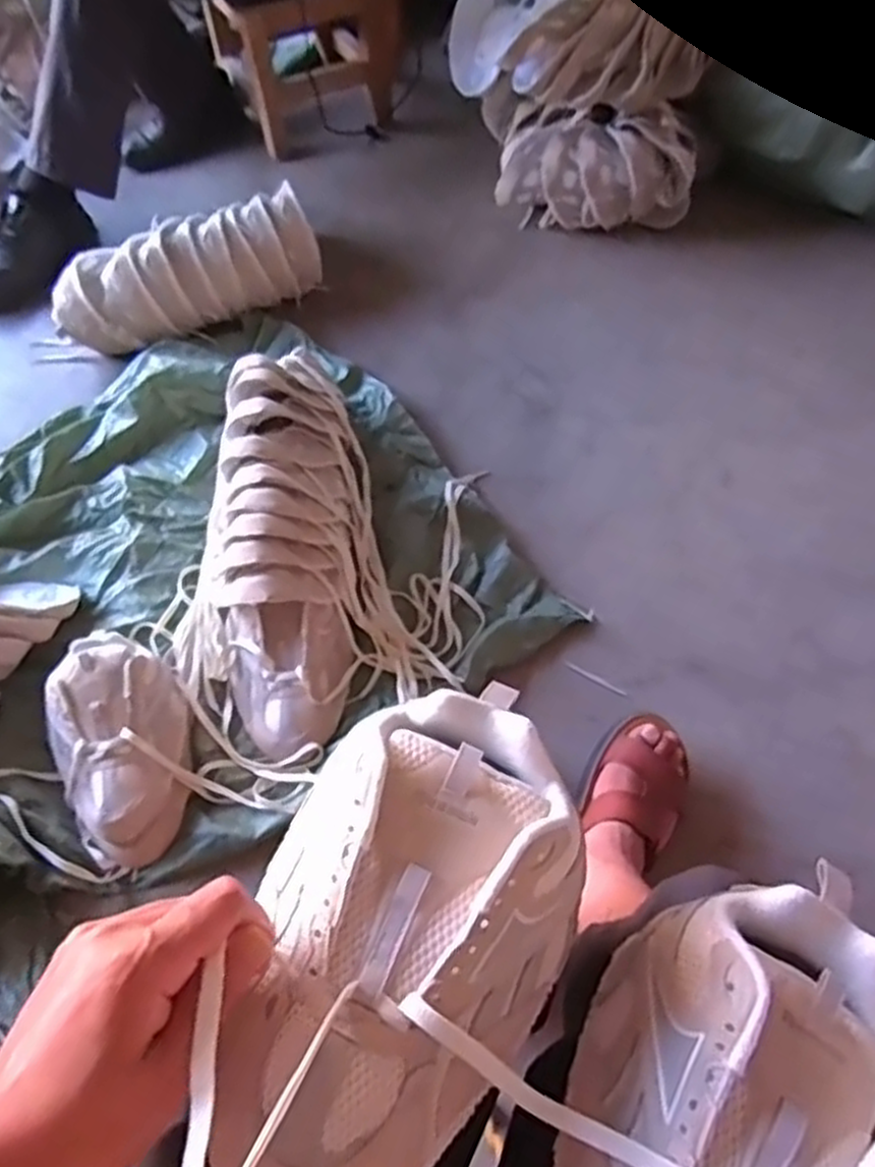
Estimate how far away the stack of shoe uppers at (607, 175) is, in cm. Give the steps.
Endpoints: (499, 167), (697, 167)
Real span ~ 34.2 cm
Span in the image = 697 - 499 = 198 px
Focal length ~ 790 px
Depth = focal length * real span / span in the image = 790 * 34.2 / 198 = 136.5 cm
